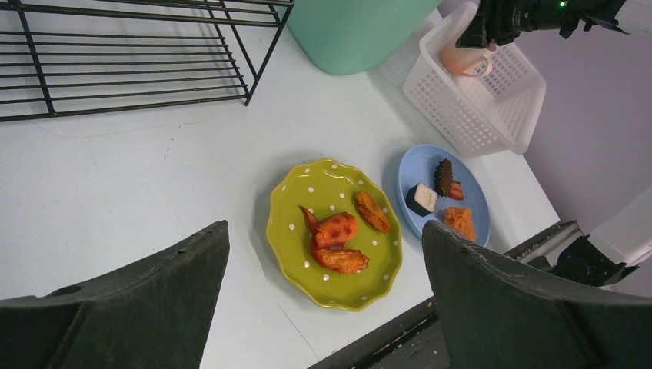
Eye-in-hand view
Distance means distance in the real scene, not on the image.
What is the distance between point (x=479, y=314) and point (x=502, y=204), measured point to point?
641 millimeters
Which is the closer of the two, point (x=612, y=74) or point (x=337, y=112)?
point (x=337, y=112)
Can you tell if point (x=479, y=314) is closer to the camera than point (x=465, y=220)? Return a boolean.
true
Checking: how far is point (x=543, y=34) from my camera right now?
745 millimeters
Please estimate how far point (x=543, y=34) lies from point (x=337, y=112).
566 millimeters
